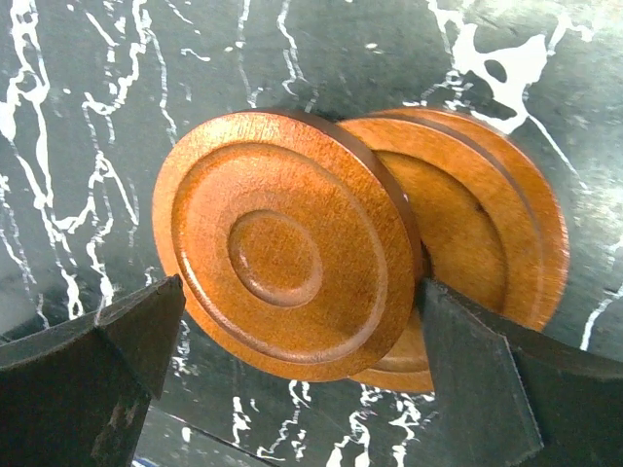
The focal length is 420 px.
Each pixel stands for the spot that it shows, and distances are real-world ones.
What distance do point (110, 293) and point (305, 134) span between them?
195mm

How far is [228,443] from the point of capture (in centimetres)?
27.6

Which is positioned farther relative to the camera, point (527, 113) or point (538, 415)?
point (527, 113)

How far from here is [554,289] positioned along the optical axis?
0.142 meters

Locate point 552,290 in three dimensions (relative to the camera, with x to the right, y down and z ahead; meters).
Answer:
(0.083, 0.020, 0.142)

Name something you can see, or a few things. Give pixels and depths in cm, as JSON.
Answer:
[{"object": "top saucer", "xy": [286, 258], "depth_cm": 15.6}]

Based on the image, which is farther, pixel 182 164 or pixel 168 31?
pixel 168 31

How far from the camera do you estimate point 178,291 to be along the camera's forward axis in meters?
0.148

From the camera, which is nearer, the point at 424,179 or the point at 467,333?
the point at 467,333

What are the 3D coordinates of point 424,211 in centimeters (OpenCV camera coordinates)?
(3.9, -0.7, 14.4)

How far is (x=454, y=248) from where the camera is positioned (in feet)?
0.477

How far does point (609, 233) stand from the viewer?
140 mm

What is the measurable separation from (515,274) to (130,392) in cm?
12.2

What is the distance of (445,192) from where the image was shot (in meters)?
0.139

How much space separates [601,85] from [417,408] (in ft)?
0.506

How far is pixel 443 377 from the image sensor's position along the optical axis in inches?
4.67

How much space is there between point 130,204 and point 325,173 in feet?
0.452

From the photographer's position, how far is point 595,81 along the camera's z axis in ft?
0.414
